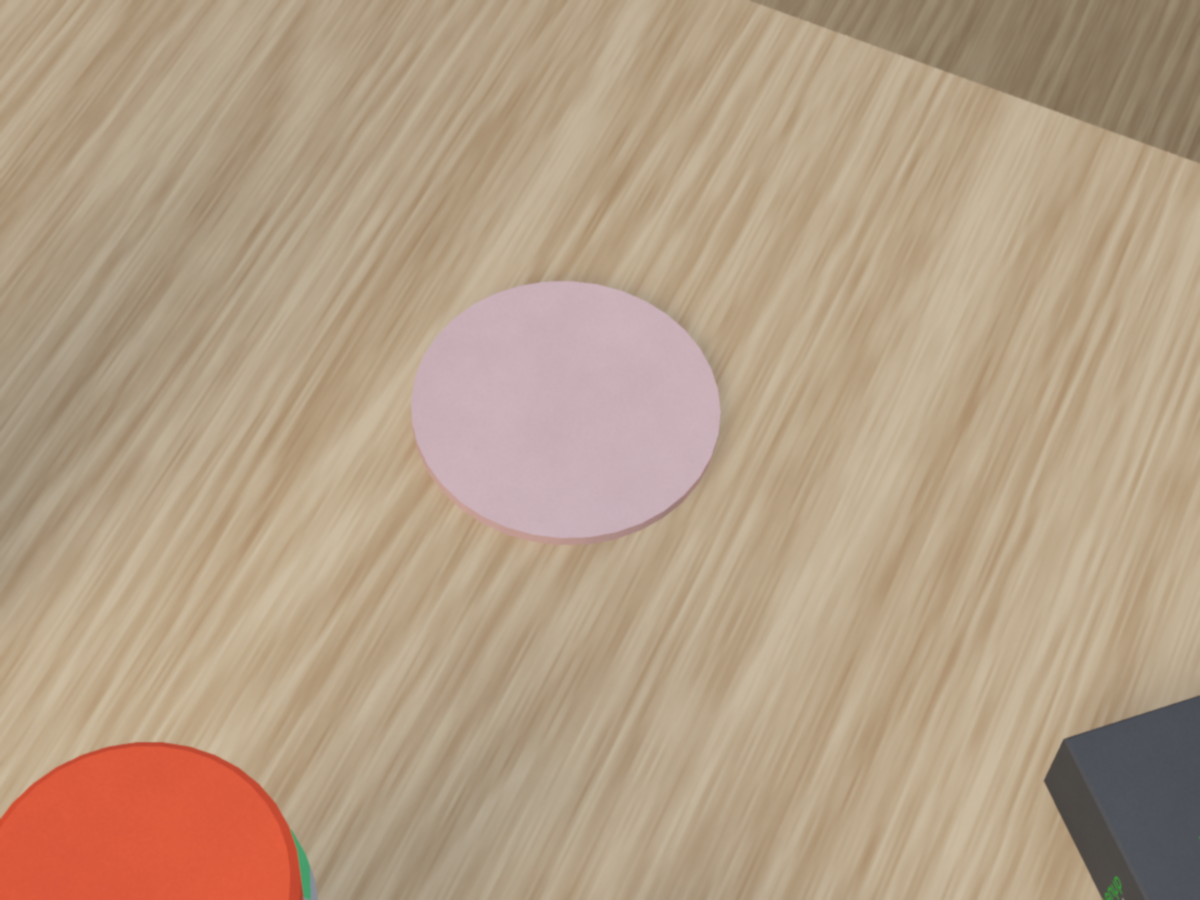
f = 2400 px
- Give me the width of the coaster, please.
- approx. 3.5 inches
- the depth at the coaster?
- approx. 27.6 inches
